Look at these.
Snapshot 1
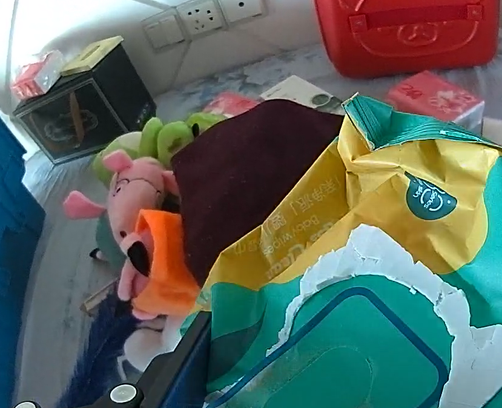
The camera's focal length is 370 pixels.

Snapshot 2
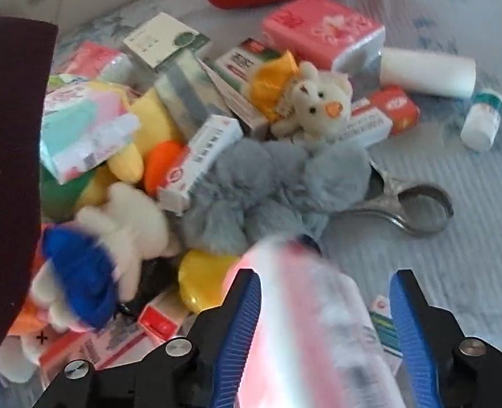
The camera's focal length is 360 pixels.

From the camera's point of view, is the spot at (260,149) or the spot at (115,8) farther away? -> The spot at (115,8) is the more distant one.
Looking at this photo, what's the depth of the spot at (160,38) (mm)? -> Close to 421 mm.
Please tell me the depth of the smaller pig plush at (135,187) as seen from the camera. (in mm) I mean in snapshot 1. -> Estimated at 391 mm.
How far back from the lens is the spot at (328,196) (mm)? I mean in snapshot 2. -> Looks like 270 mm.
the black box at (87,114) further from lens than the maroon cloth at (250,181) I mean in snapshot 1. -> Yes.
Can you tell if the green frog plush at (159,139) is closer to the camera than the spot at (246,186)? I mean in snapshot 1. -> No.
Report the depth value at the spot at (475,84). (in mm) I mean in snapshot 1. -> Around 465 mm.
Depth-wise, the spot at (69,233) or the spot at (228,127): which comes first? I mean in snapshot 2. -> The spot at (69,233), I think.
